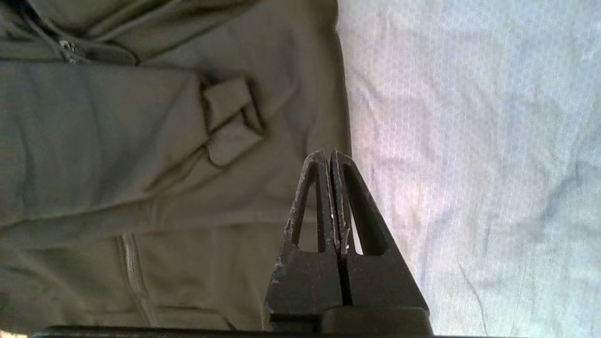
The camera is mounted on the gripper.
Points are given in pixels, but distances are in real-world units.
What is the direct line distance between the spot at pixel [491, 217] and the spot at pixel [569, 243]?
Around 9.1 cm.
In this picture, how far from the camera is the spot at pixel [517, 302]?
Around 35.4 cm.
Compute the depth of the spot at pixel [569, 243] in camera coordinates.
Around 33.2 cm.
